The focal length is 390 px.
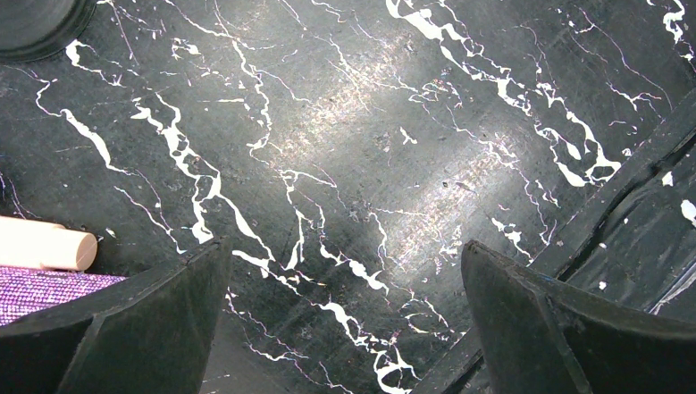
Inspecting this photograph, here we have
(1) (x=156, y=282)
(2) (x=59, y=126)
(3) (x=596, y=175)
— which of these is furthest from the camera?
(3) (x=596, y=175)

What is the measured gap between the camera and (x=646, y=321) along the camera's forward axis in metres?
0.073

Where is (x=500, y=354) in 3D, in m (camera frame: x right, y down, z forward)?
(0.044, 0.045, 0.110)

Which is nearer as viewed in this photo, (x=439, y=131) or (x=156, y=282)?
(x=156, y=282)

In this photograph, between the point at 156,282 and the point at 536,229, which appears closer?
the point at 156,282

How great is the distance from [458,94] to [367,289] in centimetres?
15.7

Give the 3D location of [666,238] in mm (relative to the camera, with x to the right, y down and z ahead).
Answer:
(247, 33, 293)

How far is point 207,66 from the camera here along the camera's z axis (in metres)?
0.273

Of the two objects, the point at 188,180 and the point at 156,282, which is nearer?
the point at 156,282

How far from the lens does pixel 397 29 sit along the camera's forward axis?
0.281 metres

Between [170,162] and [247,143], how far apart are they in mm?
55

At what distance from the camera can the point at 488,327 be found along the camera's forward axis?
121 mm

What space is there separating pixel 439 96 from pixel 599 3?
146mm

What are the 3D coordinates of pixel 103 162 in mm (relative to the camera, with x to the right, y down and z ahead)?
(-170, -24, 268)

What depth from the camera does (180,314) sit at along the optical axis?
106 mm

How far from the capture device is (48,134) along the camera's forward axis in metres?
0.266

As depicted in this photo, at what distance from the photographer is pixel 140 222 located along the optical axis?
0.269m

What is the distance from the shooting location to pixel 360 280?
277 mm

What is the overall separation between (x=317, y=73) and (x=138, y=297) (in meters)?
0.222

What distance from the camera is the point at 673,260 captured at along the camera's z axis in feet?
0.960

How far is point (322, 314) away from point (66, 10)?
0.886ft

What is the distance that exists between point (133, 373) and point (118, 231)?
0.217 metres

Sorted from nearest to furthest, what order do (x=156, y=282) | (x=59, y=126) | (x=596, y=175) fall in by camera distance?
(x=156, y=282) < (x=59, y=126) < (x=596, y=175)
